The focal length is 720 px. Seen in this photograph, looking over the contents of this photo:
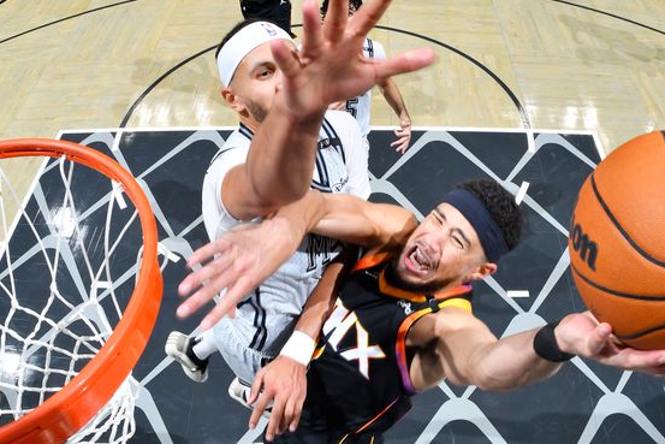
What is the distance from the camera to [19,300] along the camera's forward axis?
465 cm

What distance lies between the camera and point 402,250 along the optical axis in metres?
2.56

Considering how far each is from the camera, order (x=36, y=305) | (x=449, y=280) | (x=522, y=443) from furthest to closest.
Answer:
(x=36, y=305) → (x=522, y=443) → (x=449, y=280)

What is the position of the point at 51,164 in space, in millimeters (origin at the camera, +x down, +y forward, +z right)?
(-466, 5743, -2268)

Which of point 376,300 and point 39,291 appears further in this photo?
point 39,291

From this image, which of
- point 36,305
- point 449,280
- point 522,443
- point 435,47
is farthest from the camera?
point 435,47

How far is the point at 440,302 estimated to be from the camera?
2.56 m

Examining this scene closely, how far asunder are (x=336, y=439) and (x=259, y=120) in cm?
125

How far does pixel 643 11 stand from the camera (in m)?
7.71

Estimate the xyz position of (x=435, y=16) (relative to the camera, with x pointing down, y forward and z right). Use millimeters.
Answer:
(-2185, 7555, 1098)

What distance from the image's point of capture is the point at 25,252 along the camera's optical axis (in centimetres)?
503

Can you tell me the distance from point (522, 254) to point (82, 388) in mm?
3315

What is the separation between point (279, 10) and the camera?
5957mm

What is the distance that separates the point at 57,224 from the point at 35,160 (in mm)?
916

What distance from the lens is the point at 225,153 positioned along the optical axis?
239 centimetres

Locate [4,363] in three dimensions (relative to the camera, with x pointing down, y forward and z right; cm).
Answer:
(86, 437, -200)

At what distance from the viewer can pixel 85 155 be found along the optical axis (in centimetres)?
303

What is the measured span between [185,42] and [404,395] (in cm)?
548

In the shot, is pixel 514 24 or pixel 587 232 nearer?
pixel 587 232

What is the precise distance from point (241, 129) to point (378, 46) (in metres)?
1.75

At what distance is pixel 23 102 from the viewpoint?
21.5 ft

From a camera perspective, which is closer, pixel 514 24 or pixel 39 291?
pixel 39 291

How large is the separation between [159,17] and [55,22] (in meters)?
1.16
